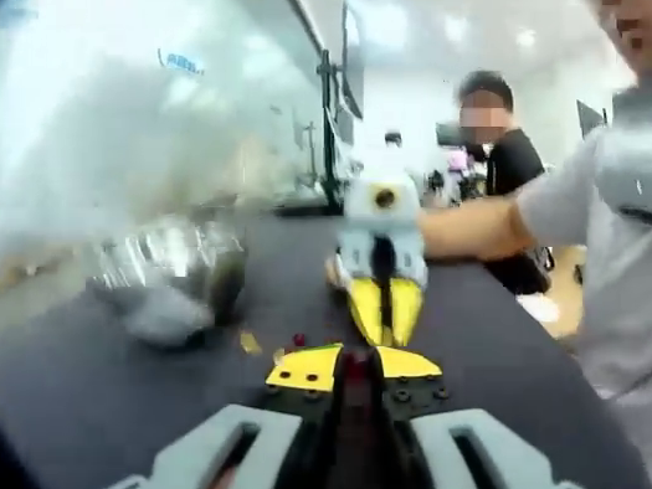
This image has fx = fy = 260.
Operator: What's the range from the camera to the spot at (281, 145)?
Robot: 65.8 inches.
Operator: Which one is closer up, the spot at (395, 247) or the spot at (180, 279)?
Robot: The spot at (180, 279).
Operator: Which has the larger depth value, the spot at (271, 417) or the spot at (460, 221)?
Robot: The spot at (460, 221).
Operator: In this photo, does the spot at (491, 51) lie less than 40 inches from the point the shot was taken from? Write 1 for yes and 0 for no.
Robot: 0
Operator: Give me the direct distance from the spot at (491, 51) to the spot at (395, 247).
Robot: 142.1 inches.
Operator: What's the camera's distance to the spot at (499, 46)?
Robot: 76.4 inches.
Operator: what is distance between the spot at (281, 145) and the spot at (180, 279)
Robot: 65.2 inches.
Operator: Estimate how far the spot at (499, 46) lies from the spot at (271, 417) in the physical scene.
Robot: 145.6 inches.
